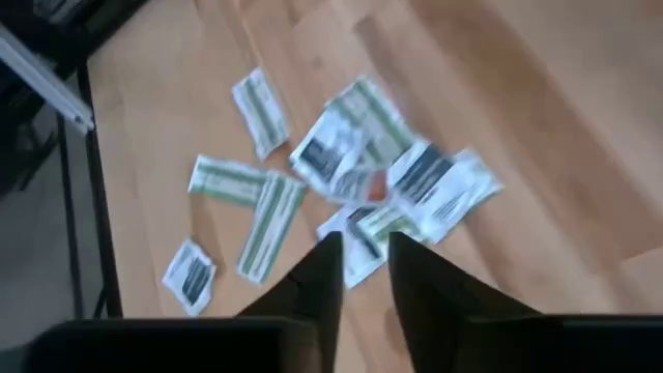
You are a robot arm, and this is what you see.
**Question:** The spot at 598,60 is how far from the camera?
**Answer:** 19.3cm

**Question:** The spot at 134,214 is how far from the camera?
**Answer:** 33.9cm

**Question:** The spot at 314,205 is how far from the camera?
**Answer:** 25.1cm

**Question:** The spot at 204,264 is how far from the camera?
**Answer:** 28.4cm

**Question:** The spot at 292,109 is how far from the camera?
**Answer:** 27.9cm

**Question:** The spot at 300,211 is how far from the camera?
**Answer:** 25.5cm

